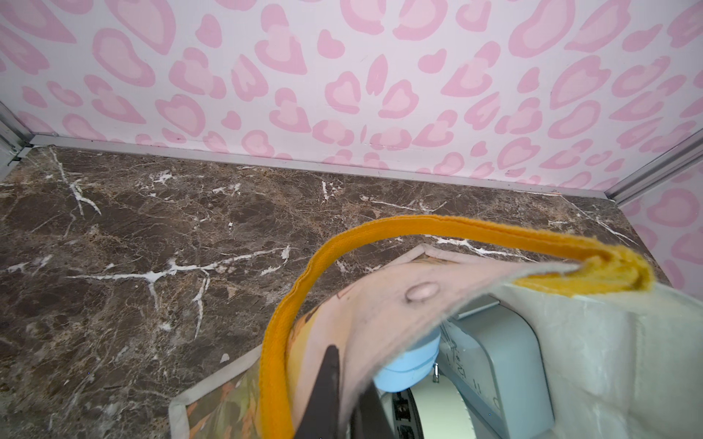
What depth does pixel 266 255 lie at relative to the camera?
36.4cm

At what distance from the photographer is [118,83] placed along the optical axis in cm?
36.7

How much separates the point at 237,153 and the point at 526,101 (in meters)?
0.51

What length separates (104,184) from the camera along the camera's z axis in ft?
1.26

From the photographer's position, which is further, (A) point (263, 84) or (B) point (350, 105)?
(B) point (350, 105)

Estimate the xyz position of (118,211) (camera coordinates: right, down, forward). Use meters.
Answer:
(-0.336, -0.011, 0.366)

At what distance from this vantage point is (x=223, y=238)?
0.37 m

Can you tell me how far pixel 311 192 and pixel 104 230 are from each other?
301 millimetres

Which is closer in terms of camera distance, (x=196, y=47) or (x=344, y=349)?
(x=344, y=349)

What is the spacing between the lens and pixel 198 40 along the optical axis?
324 mm

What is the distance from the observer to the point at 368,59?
34.4 centimetres

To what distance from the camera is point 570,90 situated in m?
0.38

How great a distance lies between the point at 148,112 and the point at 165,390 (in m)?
0.39

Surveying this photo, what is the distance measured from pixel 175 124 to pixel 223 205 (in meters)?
0.17

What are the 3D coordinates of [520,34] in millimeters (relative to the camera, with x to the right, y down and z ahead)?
(233, -227, 323)

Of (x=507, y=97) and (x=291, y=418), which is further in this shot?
(x=507, y=97)

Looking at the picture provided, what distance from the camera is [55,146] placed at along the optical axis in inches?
16.14

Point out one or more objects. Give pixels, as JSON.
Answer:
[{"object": "yellow handle", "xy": [289, 304]}, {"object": "cloth", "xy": [593, 341]}]
